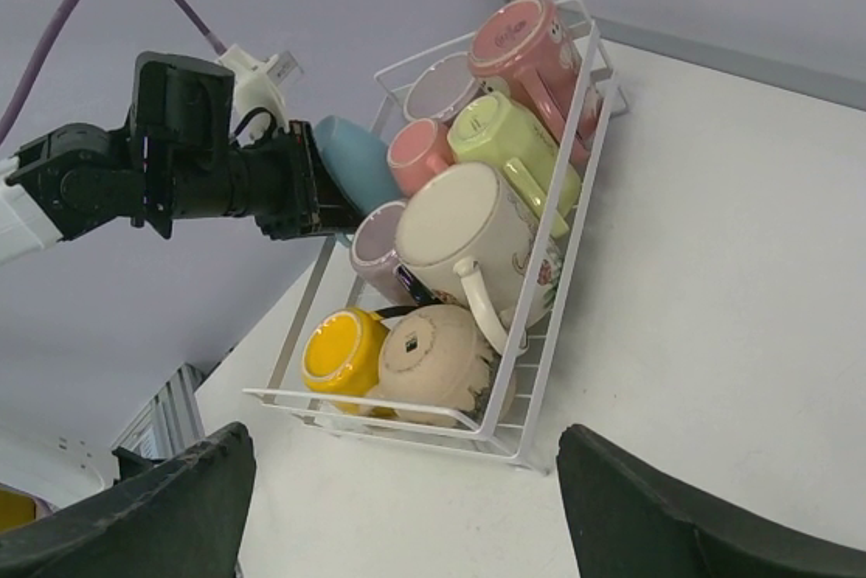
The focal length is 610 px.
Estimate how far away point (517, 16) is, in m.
0.52
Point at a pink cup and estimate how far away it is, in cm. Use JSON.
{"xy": [421, 154], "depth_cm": 53.9}
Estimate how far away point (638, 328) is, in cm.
49.9
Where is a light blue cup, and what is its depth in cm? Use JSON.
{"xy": [353, 154], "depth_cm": 56.4}
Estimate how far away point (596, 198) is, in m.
0.59
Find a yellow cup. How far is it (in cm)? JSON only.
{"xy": [497, 134], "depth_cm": 48.2}
